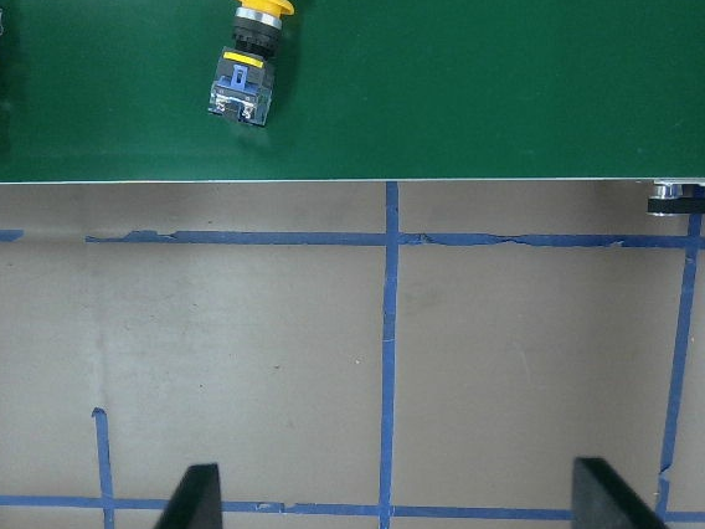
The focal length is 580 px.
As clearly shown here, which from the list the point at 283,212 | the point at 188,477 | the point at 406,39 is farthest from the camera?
the point at 283,212

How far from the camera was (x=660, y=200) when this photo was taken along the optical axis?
40.7 centimetres

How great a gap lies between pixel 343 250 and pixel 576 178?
180 mm

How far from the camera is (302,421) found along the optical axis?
0.488 metres

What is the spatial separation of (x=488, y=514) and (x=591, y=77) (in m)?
0.363

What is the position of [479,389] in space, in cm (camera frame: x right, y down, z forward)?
(10.6, 10.4, 47.9)

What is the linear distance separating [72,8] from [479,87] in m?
0.265

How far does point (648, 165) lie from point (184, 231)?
338 mm

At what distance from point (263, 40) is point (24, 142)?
6.87 inches

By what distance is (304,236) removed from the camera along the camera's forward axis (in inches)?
18.04

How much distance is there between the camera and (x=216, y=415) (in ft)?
1.599

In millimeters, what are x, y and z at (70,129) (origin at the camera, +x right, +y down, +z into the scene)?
(-186, -89, 378)

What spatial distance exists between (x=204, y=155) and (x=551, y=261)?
0.276 m

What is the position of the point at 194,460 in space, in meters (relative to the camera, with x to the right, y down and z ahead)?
(-0.136, 0.169, 0.495)

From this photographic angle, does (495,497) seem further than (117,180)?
Yes

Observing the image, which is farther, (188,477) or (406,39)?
(406,39)

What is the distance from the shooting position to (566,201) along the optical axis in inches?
17.64

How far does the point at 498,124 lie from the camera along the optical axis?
14.58 inches

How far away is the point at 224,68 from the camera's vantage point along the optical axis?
1.151ft

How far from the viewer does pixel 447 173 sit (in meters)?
0.374

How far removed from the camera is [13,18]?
0.368 m

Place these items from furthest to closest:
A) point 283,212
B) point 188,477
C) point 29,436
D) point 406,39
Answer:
point 29,436
point 283,212
point 406,39
point 188,477

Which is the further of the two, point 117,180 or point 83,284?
point 83,284
